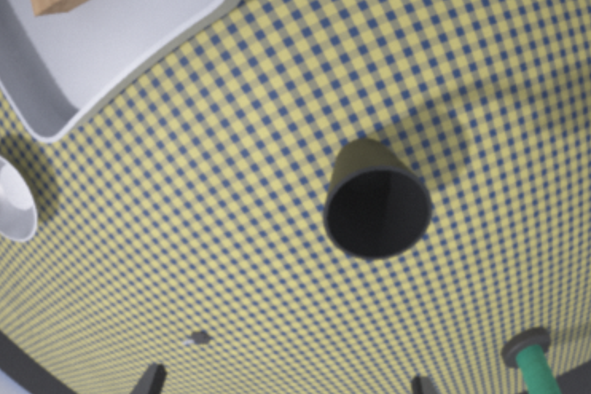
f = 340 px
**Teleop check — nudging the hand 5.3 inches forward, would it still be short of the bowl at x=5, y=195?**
Yep

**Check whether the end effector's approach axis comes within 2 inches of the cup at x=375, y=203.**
Nope

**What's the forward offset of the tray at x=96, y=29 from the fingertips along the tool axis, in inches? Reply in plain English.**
Roughly 8.2 inches.

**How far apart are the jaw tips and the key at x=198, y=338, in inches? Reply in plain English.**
I estimate 14.6 inches.

